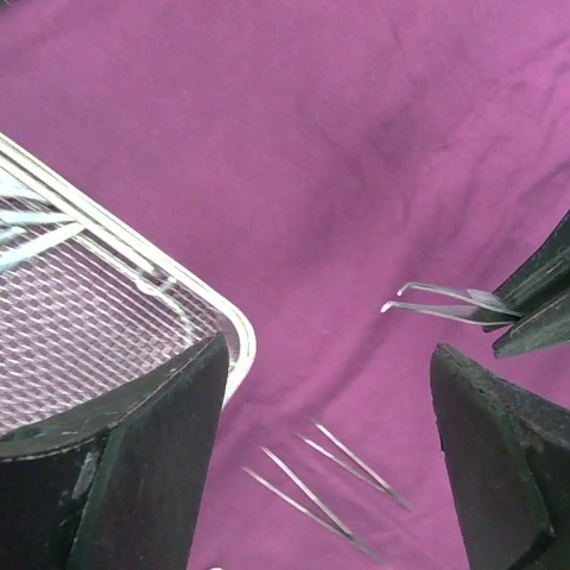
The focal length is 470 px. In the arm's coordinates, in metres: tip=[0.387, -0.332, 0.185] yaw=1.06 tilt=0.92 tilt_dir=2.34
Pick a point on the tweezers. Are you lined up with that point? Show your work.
Tweezers: at (328, 519)
Going straight down, the gripper lands at: (239, 315)
Gap right in the image ≈ 0.061 m
Gap up in the image ≈ -0.146 m
Image right, in the arm's axes = (cos(yaw), sin(yaw)) = (cos(1.06), sin(1.06)) = (0.489, 0.872)
Image up, in the arm's axes = (-sin(yaw), cos(yaw)) = (-0.872, 0.489)
Move = gap right * image right + gap up * image up = 0.061 * (0.489, 0.872) + (-0.146) * (-0.872, 0.489) = (0.157, -0.018) m
Goal = tip + move = (0.387, -0.332) + (0.157, -0.018) = (0.544, -0.350) m
Distance to move = sqrt(0.157^2 + (-0.018)^2) = 0.158 m
Lined up (within 0.02 m)? 0.158 >= 0.02, so no
